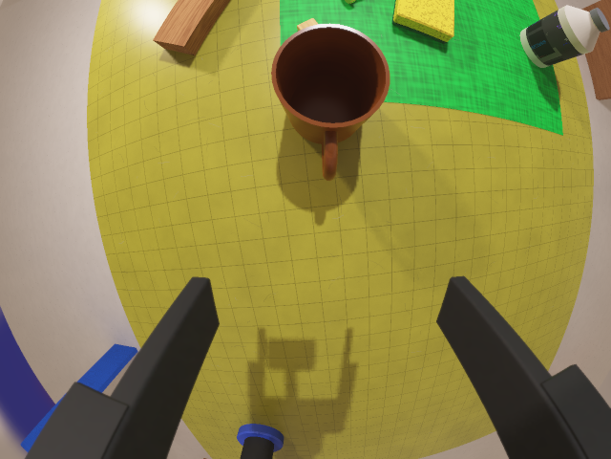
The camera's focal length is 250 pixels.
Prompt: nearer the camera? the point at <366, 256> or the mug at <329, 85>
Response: The mug at <329, 85>.

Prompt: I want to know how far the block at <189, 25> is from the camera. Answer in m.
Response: 0.198 m.

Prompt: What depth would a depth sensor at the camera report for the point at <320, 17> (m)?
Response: 0.218 m.

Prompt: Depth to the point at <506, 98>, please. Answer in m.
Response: 0.225 m.

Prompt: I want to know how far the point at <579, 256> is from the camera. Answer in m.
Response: 0.267 m.

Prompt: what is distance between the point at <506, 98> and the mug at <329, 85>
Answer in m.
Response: 0.239 m.

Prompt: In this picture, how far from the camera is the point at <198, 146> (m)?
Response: 0.258 m.

